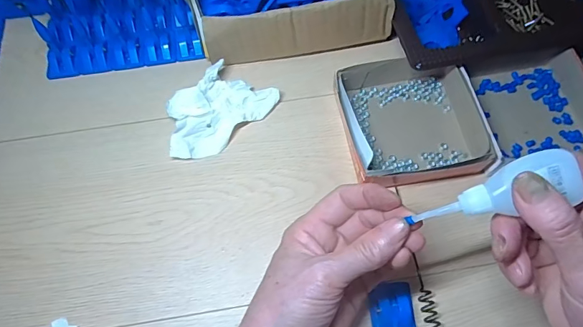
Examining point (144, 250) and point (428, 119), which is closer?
point (144, 250)

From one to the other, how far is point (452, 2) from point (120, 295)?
1.445 ft

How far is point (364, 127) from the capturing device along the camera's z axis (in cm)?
40.2

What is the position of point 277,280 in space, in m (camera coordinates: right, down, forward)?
(-0.009, 0.076, 0.262)

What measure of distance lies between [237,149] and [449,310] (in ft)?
0.771

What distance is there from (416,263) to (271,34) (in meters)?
0.254

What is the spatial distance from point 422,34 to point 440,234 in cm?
21.5

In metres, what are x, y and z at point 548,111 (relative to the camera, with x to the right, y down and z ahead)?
(0.257, -0.052, 0.406)

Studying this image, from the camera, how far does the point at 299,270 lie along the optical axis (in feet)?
0.851

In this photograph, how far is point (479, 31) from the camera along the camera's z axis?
0.428 metres

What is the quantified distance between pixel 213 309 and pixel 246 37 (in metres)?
0.255

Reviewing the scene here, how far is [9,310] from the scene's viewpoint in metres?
0.332

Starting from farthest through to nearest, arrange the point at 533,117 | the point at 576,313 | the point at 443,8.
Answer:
the point at 443,8 → the point at 533,117 → the point at 576,313

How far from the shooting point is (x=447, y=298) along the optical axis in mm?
332

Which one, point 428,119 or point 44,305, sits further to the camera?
point 428,119

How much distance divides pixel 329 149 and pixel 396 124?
73 mm

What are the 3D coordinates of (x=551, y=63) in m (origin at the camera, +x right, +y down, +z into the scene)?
(0.268, -0.103, 0.418)

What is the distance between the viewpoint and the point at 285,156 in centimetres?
39.3

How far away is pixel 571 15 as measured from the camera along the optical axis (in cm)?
42.7

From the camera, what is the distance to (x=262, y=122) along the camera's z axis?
16.13 inches

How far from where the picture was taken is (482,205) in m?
0.238

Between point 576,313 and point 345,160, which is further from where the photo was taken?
point 345,160

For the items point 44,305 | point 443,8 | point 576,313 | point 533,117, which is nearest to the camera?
point 576,313
